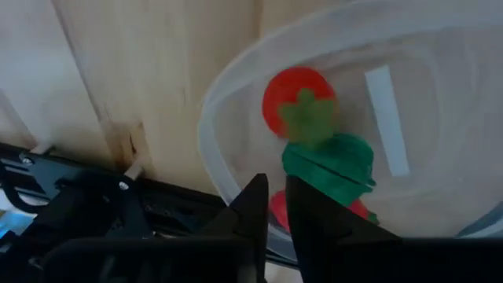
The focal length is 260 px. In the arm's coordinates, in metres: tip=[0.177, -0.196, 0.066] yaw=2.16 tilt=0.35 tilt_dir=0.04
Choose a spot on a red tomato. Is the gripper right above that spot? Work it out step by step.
Red tomato: at (299, 99)
Spot straight below the gripper: (286, 128)
Offset right in the image: about 0.006 m
Offset up in the image: about 0.016 m
Image right, in the arm's axes = (cos(yaw), sin(yaw)) = (cos(2.16), sin(2.16)) = (-0.556, 0.831)
Image up, in the arm's axes = (-sin(yaw), cos(yaw)) = (-0.831, -0.556)
Move = offset right * image right + offset up * image up = 0.006 * (-0.556, 0.831) + 0.016 * (-0.831, -0.556) = (-0.017, -0.004) m
New position = tip + move = (0.177, -0.196) + (-0.017, -0.004) = (0.160, -0.200) m
Length of the move = sqrt((-0.017)^2 + (-0.004)^2) = 0.017 m
Lined up (within 0.02 m)? 0.017 < 0.02, so yes
